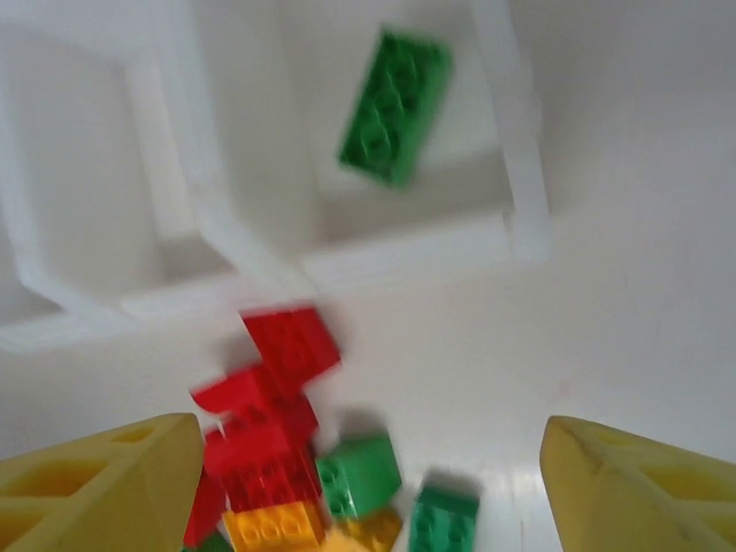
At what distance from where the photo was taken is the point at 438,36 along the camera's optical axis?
21.3cm

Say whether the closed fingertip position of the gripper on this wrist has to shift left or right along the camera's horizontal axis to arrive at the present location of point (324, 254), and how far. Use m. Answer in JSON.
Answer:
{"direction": "left", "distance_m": 0.019}

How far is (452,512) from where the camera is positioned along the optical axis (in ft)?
0.72

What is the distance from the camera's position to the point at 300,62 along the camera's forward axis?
240 millimetres

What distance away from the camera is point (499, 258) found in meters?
0.18

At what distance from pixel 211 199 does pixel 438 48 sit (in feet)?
0.38

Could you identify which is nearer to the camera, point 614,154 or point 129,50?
point 614,154

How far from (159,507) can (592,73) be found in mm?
216

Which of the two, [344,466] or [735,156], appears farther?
[344,466]

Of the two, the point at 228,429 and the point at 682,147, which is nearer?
the point at 682,147

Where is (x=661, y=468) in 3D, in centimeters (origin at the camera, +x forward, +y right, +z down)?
(7.1, 4.7, 3.0)

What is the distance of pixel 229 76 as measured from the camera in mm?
193

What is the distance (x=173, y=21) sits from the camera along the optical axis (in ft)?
0.57

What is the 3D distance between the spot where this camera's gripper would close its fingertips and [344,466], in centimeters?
14.9

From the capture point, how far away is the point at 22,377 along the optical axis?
367mm

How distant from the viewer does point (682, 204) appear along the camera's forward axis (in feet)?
0.60

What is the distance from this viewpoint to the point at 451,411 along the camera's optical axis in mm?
232

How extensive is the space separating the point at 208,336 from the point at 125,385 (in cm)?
8.9

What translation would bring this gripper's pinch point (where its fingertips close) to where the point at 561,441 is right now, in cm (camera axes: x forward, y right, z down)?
(-0.8, 3.6, -0.2)

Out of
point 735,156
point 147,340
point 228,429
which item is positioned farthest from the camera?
point 147,340

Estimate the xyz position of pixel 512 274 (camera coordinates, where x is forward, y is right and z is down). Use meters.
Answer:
(0.213, 0.069, -0.001)

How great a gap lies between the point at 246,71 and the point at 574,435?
0.20 metres

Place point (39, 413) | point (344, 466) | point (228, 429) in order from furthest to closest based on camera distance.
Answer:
1. point (39, 413)
2. point (228, 429)
3. point (344, 466)

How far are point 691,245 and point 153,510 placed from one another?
209mm

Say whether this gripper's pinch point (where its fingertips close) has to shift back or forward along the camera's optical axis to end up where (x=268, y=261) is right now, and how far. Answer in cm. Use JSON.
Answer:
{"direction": "forward", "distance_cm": 10.2}

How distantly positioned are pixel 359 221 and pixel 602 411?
147 millimetres

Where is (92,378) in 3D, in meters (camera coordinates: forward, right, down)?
(0.334, -0.204, 0.077)
